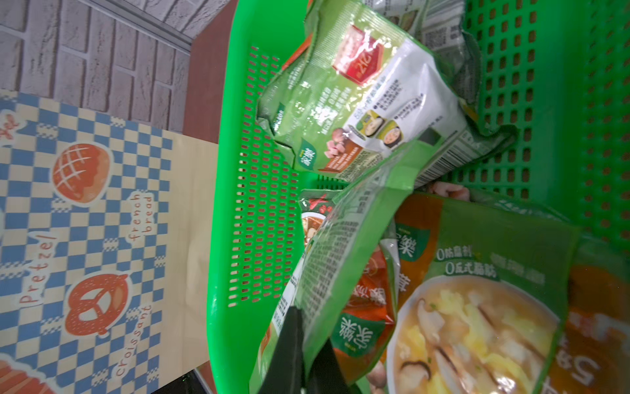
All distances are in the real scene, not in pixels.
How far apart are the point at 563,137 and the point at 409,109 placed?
0.084m

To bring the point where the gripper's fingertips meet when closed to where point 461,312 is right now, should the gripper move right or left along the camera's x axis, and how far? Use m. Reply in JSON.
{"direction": "right", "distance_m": 0.081}

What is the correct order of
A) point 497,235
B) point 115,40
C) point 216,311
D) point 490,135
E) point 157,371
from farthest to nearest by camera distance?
1. point 115,40
2. point 157,371
3. point 216,311
4. point 490,135
5. point 497,235

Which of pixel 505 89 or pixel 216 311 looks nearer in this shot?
pixel 505 89

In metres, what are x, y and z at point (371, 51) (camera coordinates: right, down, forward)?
(0.036, -0.070, 0.116)

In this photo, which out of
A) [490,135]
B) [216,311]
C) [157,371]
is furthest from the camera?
[157,371]

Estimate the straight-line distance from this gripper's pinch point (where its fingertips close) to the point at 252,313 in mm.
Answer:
146

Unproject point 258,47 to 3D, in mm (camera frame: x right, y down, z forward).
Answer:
(-45, -133, 217)

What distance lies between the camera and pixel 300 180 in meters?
0.246

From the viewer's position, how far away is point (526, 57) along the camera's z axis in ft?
0.432

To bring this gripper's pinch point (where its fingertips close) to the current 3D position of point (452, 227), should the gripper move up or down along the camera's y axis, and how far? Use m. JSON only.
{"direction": "up", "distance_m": 0.032}

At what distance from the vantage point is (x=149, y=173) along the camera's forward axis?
0.799ft

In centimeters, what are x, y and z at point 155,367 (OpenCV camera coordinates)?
(-17.0, 18.5, 25.2)

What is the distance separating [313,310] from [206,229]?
0.782ft

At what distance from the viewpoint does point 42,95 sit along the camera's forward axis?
0.479 m

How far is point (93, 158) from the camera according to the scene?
0.216m

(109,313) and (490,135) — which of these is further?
(109,313)

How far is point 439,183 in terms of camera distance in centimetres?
15.2

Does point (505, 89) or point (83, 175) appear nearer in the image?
point (505, 89)

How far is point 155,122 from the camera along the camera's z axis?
2.052ft

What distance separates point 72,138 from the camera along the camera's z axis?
209 millimetres

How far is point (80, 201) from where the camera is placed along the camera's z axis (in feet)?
0.681

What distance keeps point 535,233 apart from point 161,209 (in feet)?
0.991

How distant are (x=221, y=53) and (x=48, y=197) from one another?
1.211 ft

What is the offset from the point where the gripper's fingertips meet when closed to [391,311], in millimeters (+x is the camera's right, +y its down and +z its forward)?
(57, 21, 50)

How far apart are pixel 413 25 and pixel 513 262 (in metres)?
0.144

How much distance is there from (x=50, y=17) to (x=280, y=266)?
2.379ft
